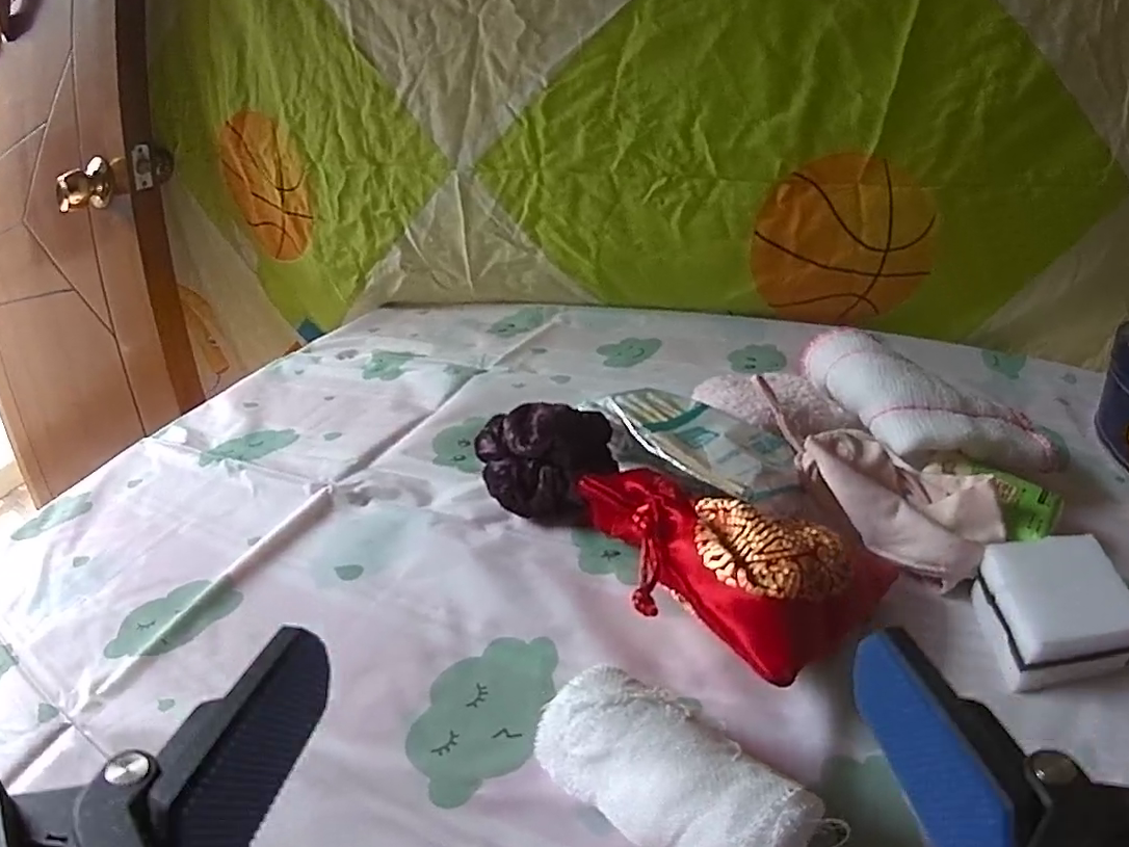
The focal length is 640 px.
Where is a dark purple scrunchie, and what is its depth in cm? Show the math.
Location: (542, 459)
Edges: (481, 463), (618, 463)
Size in the image = 618 - 481 = 137 px
Physical size ~ 6.1 cm
Depth = focal length * physical size / size in the image = 640 * 6.1 / 137 = 28.5 cm
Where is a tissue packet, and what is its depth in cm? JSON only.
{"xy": [703, 439], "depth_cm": 26.9}
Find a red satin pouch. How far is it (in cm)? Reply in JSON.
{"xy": [734, 574], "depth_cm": 19.6}
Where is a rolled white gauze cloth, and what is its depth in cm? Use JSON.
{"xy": [677, 782], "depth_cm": 13.7}
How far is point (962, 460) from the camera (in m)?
0.260
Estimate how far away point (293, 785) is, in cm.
16.2
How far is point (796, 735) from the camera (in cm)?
17.5
